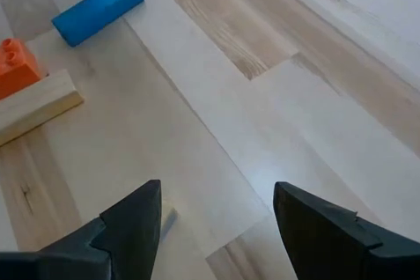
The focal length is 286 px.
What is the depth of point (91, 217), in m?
0.167
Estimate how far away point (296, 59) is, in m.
0.199
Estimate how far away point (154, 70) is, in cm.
21.0
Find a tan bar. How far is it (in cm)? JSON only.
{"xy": [23, 111], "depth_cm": 19.0}
